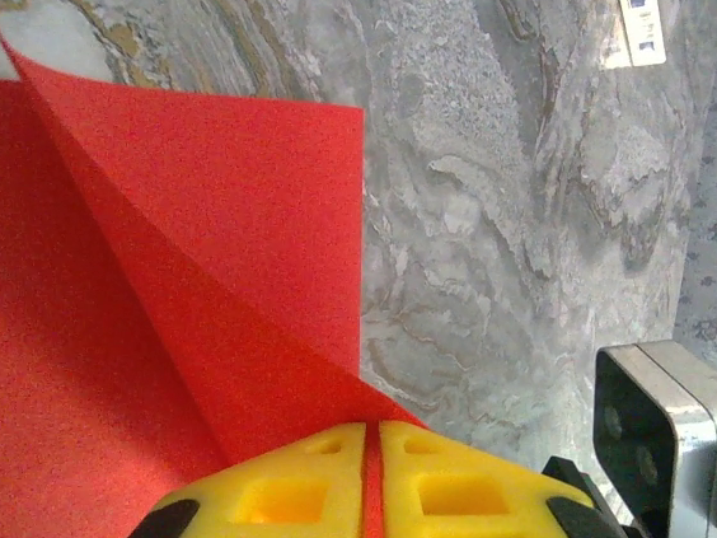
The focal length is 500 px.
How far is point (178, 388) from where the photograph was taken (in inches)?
4.01

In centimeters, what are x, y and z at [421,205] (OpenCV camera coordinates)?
(2.1, -2.1, 16.3)

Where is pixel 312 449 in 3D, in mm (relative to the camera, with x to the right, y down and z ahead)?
(-7, 28, 78)

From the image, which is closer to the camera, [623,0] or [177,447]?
[177,447]

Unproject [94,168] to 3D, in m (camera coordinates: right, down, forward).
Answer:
(-0.043, -0.016, 0.081)

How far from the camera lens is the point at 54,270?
82 millimetres

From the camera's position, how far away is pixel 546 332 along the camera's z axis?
0.26 meters

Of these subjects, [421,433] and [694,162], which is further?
[694,162]

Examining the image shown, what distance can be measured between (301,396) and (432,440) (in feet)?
0.07

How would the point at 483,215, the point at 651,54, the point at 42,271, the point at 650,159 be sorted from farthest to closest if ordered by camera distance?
the point at 650,159 > the point at 651,54 > the point at 483,215 > the point at 42,271

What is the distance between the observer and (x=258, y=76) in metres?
0.11

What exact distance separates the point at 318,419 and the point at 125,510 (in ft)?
0.16

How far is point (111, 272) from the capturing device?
88mm

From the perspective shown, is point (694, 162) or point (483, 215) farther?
point (694, 162)

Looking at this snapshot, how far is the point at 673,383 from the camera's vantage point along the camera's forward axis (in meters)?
0.13

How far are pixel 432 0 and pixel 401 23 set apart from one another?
0.02 m

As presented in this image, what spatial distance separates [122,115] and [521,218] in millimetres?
173

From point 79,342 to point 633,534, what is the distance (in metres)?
0.17

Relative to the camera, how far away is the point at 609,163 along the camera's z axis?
0.972ft

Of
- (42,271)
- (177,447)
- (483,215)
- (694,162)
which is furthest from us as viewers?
(694,162)

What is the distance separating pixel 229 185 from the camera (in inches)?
4.13

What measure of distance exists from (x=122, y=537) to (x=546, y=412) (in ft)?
0.75

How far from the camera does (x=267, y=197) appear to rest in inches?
4.43
